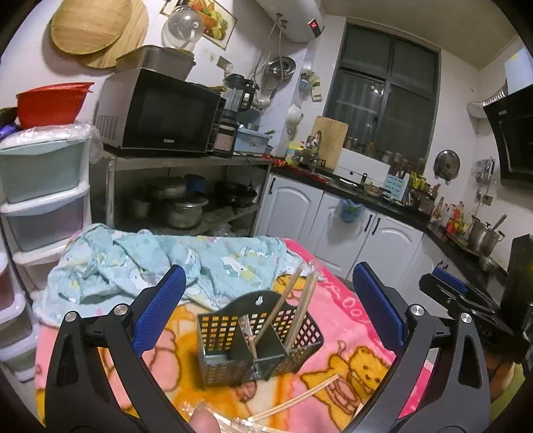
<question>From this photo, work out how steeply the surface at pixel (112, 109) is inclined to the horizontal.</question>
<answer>87°</answer>
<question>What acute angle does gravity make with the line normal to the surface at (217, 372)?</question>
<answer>89°</answer>
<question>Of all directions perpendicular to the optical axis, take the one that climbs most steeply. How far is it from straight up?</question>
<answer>21°</answer>
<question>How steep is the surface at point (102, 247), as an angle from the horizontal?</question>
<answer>13°</answer>
